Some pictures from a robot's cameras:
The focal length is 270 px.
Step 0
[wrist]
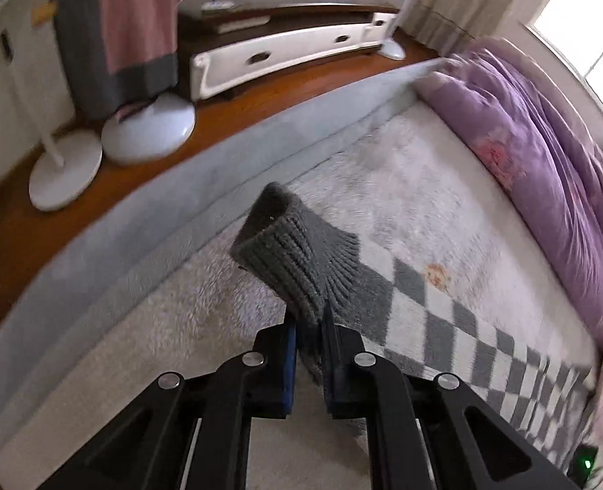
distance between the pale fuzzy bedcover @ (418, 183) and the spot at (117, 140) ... 940 mm
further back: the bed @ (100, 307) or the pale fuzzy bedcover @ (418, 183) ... The pale fuzzy bedcover
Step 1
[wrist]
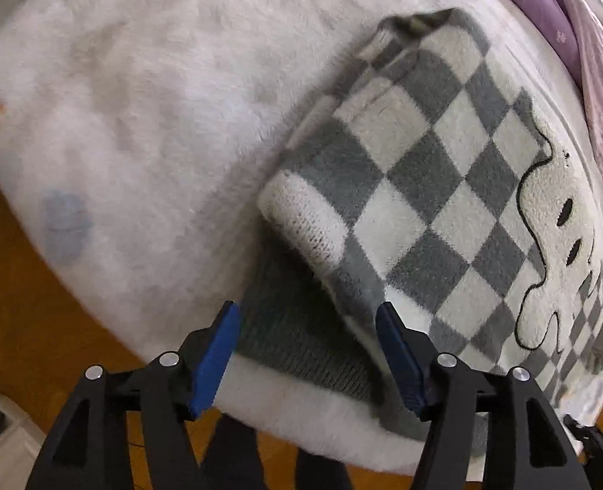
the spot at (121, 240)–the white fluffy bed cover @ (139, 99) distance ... 100 mm
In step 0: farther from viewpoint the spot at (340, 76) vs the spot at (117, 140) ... The spot at (340, 76)
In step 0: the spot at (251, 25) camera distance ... 728 mm
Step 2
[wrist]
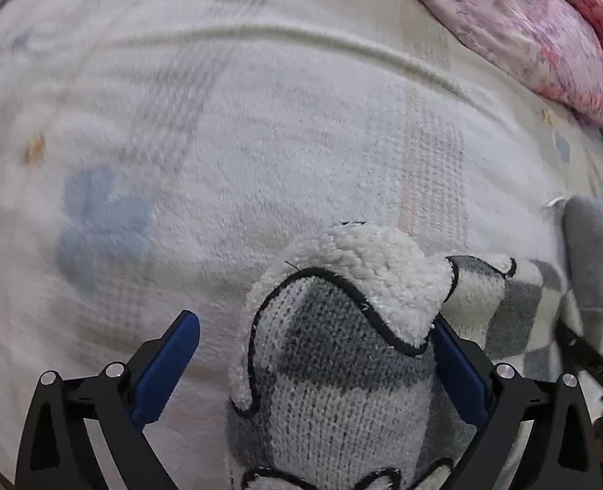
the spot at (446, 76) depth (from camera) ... 209 mm
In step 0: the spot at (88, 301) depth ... 183 mm
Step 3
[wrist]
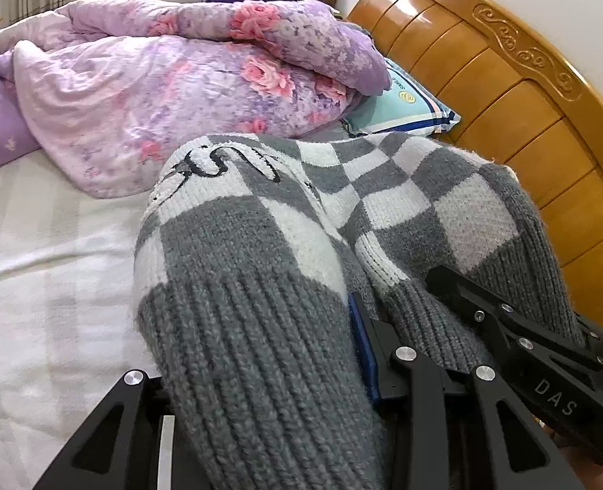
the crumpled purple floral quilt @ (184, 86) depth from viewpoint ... 418 mm
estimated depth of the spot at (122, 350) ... 318 mm
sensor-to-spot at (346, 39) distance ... 440 mm
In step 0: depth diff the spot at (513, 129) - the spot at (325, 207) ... 98 mm
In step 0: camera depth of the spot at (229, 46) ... 704 mm
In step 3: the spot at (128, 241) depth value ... 398 mm
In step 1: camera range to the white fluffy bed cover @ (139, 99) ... 145 mm
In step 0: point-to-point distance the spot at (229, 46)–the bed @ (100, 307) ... 891 mm
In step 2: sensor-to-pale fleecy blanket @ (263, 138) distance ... 158 mm
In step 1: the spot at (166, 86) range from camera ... 149 mm
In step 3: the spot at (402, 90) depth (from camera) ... 710 mm
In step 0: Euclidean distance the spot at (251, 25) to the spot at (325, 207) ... 914 mm
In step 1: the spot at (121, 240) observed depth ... 145 mm
